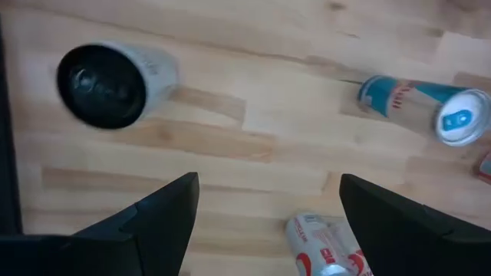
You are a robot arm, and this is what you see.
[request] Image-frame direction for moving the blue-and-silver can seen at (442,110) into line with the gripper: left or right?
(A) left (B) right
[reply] (A)
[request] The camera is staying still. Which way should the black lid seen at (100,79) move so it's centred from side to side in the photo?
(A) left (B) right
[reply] (B)
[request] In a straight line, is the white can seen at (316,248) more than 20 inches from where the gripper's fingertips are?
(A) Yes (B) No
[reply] (B)
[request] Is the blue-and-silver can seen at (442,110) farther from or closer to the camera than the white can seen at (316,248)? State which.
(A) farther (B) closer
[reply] (B)
